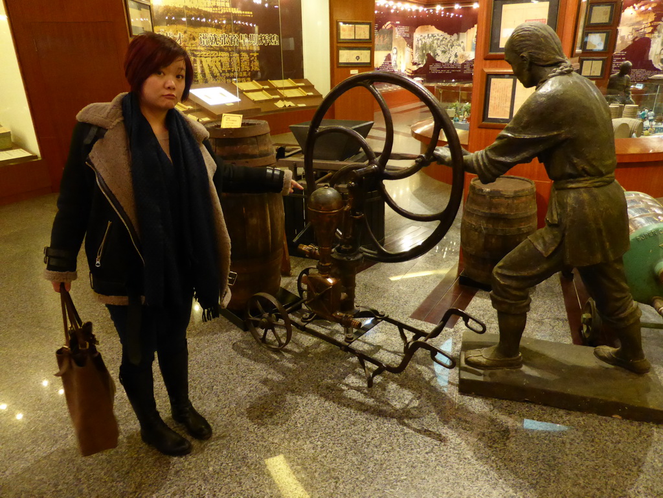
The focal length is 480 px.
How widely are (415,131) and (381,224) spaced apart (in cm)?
301

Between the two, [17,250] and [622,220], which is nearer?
[622,220]

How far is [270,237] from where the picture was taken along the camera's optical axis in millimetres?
3051

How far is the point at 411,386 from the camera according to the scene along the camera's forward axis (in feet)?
8.25

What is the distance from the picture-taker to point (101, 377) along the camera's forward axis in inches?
71.9

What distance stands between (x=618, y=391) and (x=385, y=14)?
8952mm

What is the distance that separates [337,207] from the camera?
2.35m

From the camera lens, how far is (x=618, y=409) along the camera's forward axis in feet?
7.28

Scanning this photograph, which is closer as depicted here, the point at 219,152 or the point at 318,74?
the point at 219,152

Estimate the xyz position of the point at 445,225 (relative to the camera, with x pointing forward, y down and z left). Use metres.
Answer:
(2.18, -0.11, -0.52)

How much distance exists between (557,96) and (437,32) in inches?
369

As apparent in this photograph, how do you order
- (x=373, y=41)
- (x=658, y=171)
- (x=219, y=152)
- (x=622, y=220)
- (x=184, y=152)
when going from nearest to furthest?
(x=184, y=152) < (x=622, y=220) < (x=219, y=152) < (x=658, y=171) < (x=373, y=41)

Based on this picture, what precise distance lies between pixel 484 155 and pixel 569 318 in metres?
1.65

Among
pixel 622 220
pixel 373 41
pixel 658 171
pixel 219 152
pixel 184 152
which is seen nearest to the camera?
pixel 184 152

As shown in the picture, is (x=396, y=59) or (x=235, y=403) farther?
(x=396, y=59)

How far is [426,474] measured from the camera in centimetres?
197

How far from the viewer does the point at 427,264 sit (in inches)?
162

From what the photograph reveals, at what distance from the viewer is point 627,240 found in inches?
84.0

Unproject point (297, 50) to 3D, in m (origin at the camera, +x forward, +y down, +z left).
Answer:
(8.66, -3.58, 0.61)

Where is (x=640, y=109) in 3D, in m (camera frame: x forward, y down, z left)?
(6.33, -1.84, -4.07)

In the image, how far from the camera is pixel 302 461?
80.9 inches

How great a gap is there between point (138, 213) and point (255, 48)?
7122 mm

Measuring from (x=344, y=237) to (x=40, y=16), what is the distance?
17.8 feet
